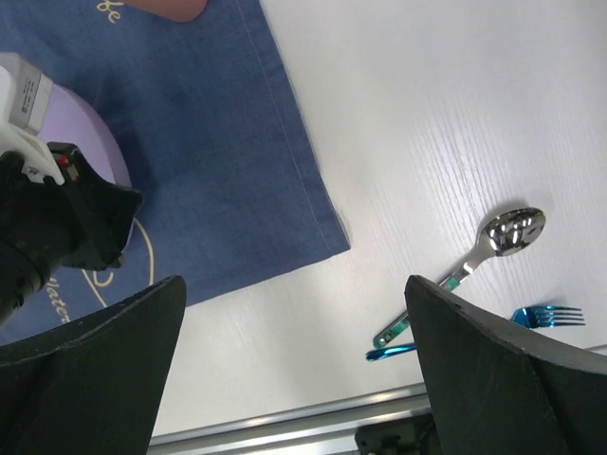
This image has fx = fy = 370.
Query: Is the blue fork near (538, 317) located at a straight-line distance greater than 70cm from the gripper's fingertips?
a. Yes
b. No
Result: b
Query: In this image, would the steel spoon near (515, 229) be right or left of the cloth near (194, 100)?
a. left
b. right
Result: b
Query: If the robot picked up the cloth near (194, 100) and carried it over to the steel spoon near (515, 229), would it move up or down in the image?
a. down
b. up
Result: a
